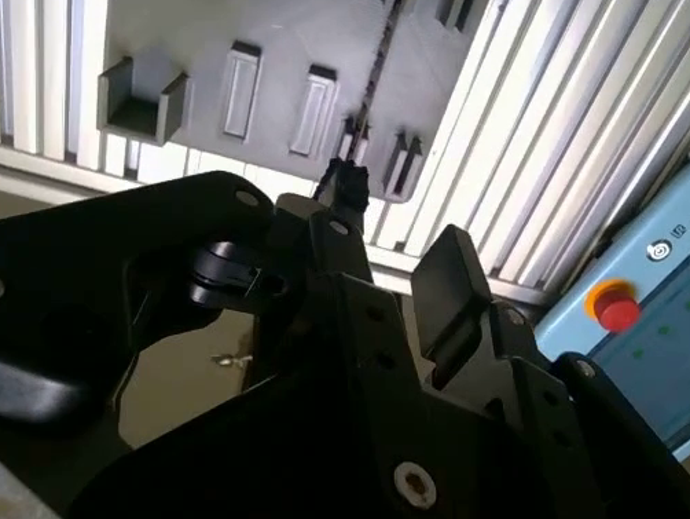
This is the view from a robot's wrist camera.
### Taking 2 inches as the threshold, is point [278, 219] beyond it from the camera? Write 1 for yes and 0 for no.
1

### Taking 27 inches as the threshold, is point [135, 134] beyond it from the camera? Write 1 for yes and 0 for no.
0

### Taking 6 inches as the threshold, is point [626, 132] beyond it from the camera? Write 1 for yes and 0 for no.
1

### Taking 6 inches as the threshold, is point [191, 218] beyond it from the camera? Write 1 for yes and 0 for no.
0

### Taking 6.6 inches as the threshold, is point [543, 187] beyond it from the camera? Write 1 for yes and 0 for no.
1

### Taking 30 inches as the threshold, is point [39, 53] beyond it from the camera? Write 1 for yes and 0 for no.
0

